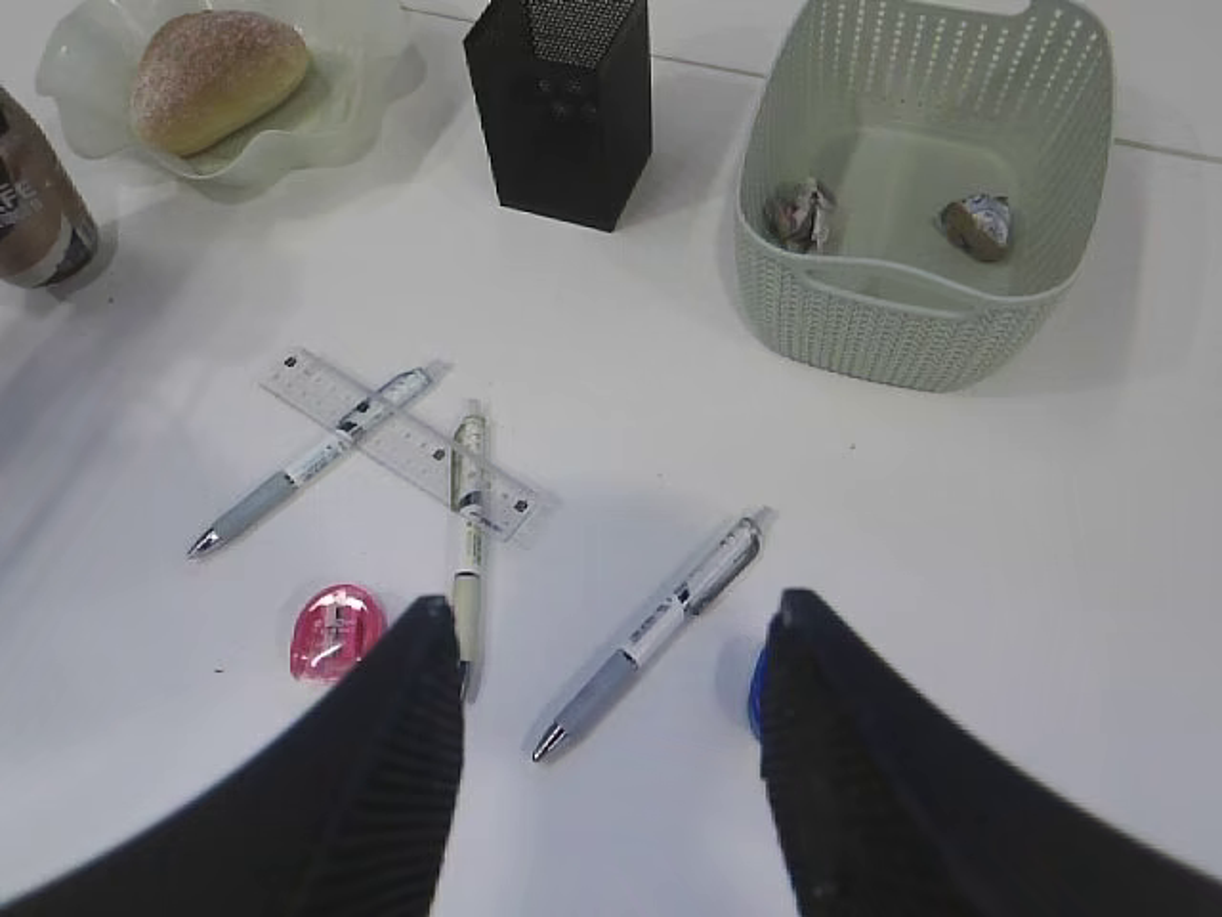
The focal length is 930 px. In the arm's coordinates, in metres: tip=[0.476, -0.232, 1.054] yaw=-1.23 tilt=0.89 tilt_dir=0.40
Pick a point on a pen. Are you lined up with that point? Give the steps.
Pen: pixel (736, 549)
Where the gripper would land if it went straight down: (644, 801)
Error right in the image ~ 0.044 m
Error up in the image ~ 0.102 m
Image right, in the arm's axes = (cos(yaw), sin(yaw)) = (cos(-1.23), sin(-1.23)) = (0.334, -0.942)
Image up, in the arm's axes = (-sin(yaw), cos(yaw)) = (0.942, 0.334)
Move = error right * image right + error up * image up = 0.044 * (0.334, -0.942) + 0.102 * (0.942, 0.334) = (0.111, -0.007) m
Target = tip + move = (0.476, -0.232) + (0.111, -0.007) = (0.587, -0.239) m
Distance to move = sqrt(0.111**2 + (-0.007)**2) = 0.111 m
Lined up (within 0.02 m)? 0.111 >= 0.02, so no
